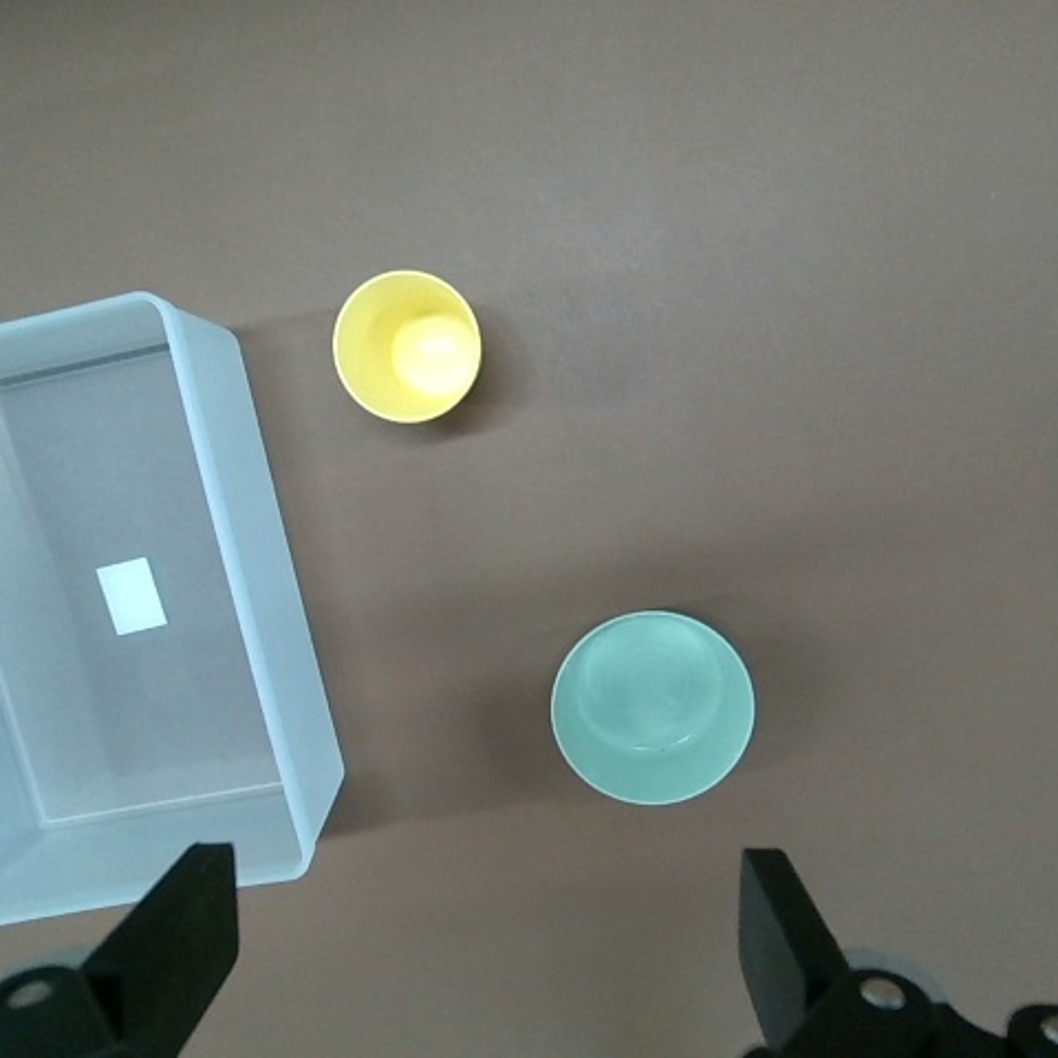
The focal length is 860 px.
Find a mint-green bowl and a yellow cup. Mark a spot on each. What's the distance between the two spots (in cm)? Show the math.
Mint-green bowl: pixel (655, 695), depth ≈ 54.5 cm
Yellow cup: pixel (404, 329), depth ≈ 51.3 cm
Difference across the image ≈ 27.3 cm
Depth difference = 54.5 - 51.3 = 3.2 cm
Total distance = √(difference across the image² + depth difference²) = √(27.3² + 3.2²) = 27.5 cm
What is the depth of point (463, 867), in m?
0.571
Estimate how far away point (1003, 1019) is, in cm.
56.9
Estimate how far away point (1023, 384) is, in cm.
50.1
